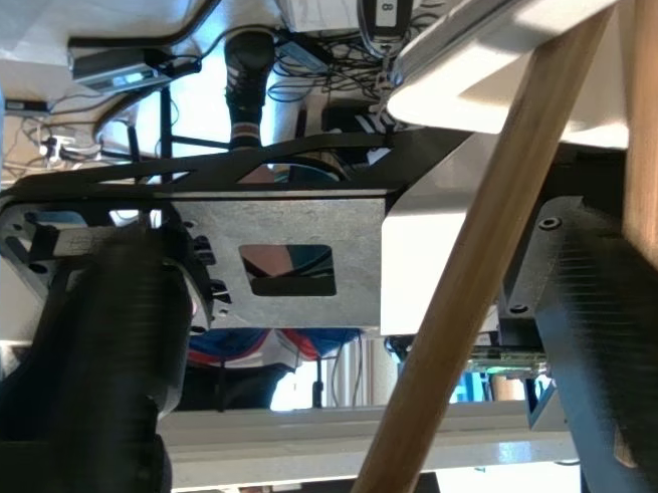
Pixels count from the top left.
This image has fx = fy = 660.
| point (x=198, y=232) z distance from camera (centimeters) | 36.0 |
| point (x=202, y=394) z distance from camera (centimeters) | 154.9 |
| point (x=316, y=234) z distance from camera (centimeters) | 35.4 |
| point (x=268, y=185) z distance from camera (centimeters) | 33.3 |
| point (x=232, y=226) z distance from camera (centimeters) | 35.2 |
| point (x=317, y=312) z distance from camera (centimeters) | 42.7 |
| point (x=400, y=261) depth estimate (centimeters) | 35.6 |
| direct distance point (x=400, y=261)–point (x=316, y=234) (centimeters) | 4.8 |
